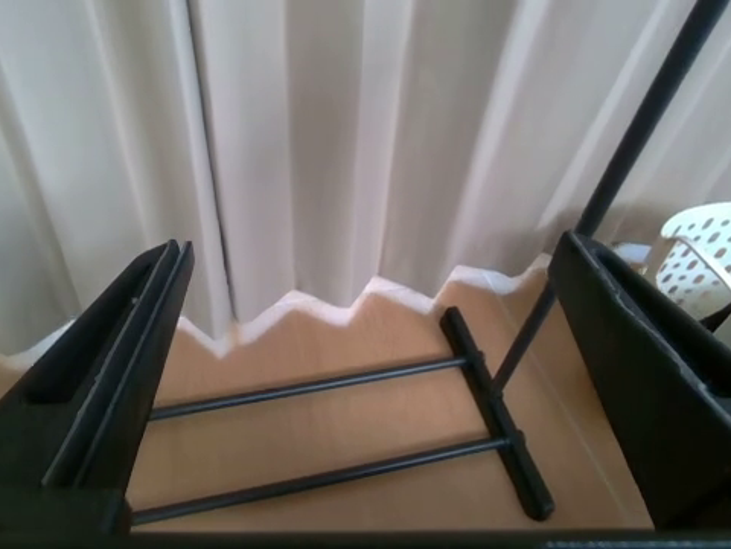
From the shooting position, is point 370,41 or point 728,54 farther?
point 728,54

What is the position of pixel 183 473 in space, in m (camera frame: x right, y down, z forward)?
(-0.293, 0.319, 0.778)

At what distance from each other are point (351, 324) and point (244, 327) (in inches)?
8.52

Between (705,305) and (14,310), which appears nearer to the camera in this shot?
(14,310)

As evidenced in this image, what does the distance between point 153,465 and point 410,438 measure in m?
0.428

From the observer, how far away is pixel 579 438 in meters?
0.895

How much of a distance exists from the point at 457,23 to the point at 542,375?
0.655 m

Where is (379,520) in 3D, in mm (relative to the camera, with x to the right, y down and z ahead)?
(21, 378, 764)

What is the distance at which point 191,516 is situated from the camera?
73.3cm

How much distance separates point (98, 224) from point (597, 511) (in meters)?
0.890

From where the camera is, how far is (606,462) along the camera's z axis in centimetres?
86.9

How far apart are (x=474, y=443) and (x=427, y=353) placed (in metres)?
0.200

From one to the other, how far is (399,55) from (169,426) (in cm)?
69.9

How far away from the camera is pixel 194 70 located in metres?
0.564

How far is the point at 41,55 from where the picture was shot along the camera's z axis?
1.747 ft

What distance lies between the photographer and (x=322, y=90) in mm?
675

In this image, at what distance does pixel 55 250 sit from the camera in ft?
2.361

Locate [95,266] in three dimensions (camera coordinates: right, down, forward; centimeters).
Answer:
(-41.6, -1.3, 73.7)

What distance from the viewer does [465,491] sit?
80.9 cm

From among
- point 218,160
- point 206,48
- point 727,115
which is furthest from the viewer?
point 727,115

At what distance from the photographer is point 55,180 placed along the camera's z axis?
0.618m

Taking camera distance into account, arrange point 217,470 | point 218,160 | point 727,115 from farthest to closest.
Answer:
point 727,115 → point 217,470 → point 218,160

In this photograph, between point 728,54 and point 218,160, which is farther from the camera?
point 728,54
